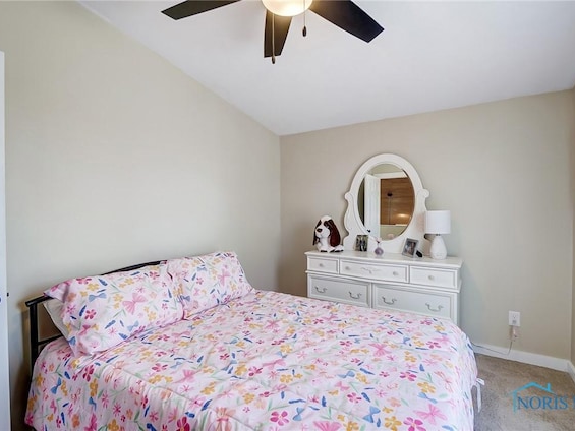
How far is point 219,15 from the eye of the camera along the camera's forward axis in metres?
1.95

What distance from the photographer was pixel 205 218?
2.82 m

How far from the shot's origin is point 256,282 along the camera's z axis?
344 cm

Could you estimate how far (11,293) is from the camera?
1682mm

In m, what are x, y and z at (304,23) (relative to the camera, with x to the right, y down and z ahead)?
(0.11, -1.21, 1.86)

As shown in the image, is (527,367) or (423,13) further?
(527,367)

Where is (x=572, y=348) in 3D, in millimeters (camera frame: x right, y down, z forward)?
(2278, 1060, 2307)

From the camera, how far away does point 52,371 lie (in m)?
1.53

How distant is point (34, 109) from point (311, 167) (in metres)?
2.52

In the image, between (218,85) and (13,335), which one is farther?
(218,85)

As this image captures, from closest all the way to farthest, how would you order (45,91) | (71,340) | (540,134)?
(71,340) → (45,91) → (540,134)

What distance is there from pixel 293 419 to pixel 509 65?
2.60 metres

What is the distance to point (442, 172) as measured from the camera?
2803mm

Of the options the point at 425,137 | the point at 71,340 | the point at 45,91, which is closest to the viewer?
the point at 71,340

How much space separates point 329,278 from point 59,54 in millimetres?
2688

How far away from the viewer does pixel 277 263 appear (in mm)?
3761

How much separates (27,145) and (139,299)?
1088 mm

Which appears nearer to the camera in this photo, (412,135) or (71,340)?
(71,340)

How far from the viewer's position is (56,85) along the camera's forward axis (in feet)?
6.10

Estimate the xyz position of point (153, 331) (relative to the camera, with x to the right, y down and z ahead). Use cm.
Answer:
(-78, 68, 174)

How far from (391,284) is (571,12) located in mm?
2120

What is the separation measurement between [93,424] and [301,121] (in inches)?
118

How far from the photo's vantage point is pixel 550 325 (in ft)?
7.90
